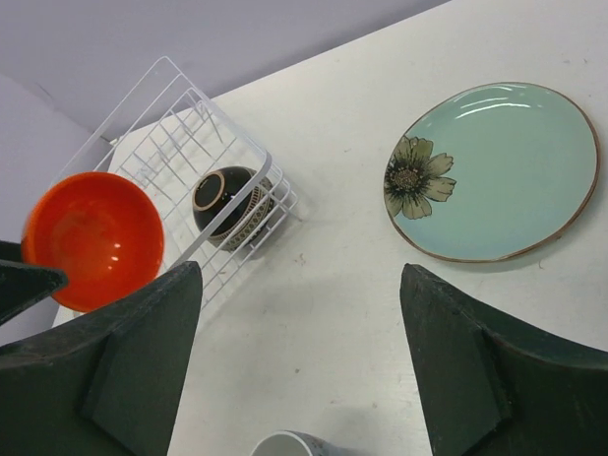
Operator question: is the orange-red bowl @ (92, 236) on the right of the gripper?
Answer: No
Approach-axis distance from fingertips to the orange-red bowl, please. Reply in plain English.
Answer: Along the tool axis, the orange-red bowl sits beyond the tool tip by 0.124 meters.
